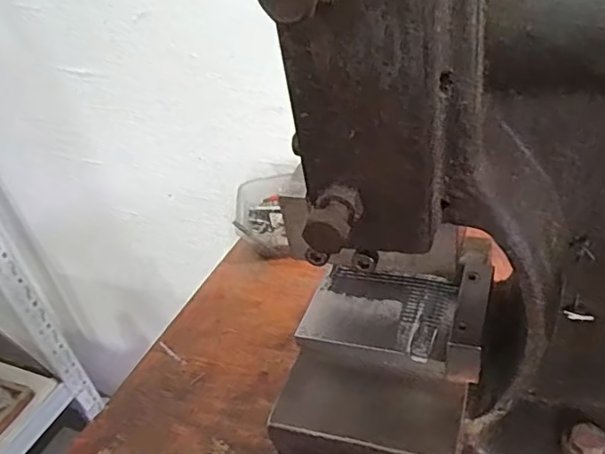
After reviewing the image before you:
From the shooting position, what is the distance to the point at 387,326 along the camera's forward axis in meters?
0.348

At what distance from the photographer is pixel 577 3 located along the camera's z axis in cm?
19.4

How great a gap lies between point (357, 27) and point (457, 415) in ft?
0.725

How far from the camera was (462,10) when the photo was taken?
7.98 inches

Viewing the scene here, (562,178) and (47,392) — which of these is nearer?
(562,178)

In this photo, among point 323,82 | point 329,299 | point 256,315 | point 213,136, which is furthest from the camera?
point 213,136

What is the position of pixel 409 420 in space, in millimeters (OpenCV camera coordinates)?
(61, 110, 299)

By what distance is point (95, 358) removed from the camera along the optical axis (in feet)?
3.699

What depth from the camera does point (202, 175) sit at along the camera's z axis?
79.5 cm

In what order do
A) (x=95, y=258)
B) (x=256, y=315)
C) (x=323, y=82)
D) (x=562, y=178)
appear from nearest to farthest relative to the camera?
(x=323, y=82)
(x=562, y=178)
(x=256, y=315)
(x=95, y=258)

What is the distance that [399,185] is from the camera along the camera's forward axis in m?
0.218

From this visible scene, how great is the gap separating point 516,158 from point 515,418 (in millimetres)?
188

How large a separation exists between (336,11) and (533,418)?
0.952ft

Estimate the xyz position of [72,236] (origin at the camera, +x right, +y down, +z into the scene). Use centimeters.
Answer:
(-40.6, 2.1, 101.5)

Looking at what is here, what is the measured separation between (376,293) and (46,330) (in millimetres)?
906

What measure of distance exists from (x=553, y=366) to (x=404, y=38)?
9.78 inches

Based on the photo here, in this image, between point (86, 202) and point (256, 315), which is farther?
point (86, 202)

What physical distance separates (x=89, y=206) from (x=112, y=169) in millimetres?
132

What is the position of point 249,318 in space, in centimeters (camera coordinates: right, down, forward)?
(-4.9, 8.7, 51.7)

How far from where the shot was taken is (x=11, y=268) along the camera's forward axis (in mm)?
989

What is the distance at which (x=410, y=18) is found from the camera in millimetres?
178

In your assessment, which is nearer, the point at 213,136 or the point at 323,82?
the point at 323,82

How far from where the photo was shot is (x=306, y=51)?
0.646 feet
